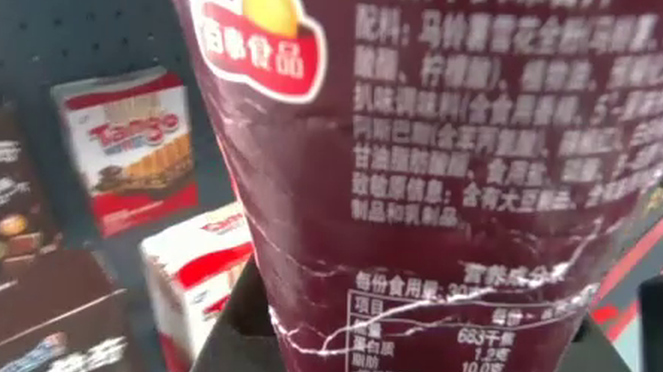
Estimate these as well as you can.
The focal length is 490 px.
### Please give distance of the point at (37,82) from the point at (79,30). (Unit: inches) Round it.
2

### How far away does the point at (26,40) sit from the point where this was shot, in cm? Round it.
40

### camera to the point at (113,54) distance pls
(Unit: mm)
449

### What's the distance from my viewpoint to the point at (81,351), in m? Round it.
0.23

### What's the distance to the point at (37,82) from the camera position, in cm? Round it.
41

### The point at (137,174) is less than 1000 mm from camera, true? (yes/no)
Yes.

